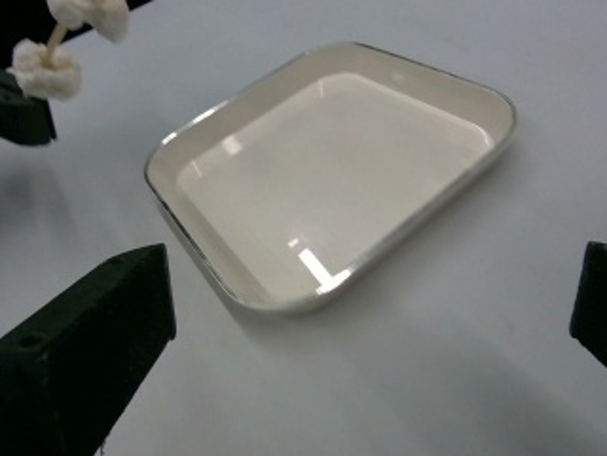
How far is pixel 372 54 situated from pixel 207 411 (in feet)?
0.674

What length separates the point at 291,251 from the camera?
17.9 centimetres

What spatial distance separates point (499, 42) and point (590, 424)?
219 millimetres

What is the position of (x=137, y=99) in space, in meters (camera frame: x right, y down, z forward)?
(-0.128, -0.100, 0.329)

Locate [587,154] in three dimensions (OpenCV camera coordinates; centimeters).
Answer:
(12.3, -3.2, 17.0)

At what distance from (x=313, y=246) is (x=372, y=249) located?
3.6cm

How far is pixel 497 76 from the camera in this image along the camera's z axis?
0.222m

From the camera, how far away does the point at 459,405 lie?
122 mm

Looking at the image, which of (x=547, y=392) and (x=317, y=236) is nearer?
(x=547, y=392)

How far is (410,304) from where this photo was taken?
5.87 inches

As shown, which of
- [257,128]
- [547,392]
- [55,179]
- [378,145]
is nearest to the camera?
[547,392]

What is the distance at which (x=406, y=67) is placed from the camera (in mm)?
223

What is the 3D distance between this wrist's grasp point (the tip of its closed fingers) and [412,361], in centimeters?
4.9

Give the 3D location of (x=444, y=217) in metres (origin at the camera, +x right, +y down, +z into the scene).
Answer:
(0.060, -0.004, 0.170)

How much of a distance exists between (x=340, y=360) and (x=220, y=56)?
0.282 metres

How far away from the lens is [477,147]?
0.187 metres

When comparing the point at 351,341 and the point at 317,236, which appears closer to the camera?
the point at 351,341

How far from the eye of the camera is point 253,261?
18.2 centimetres

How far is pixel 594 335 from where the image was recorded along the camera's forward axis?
0.078 metres

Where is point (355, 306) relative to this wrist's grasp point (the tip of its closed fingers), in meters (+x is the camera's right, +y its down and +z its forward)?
(0.003, 0.023, 0.044)

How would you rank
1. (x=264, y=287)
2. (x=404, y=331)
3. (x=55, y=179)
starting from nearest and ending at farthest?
(x=404, y=331) < (x=264, y=287) < (x=55, y=179)

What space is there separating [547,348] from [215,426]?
111mm

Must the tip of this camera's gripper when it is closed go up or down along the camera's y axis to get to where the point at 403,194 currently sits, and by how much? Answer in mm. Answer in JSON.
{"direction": "up", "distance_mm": 21}

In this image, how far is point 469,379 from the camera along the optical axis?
0.414ft

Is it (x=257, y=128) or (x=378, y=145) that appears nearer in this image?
(x=378, y=145)

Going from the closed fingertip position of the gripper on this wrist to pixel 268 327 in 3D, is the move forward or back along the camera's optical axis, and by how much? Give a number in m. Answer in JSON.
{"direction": "forward", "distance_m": 0.049}

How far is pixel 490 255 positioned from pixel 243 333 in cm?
9.9
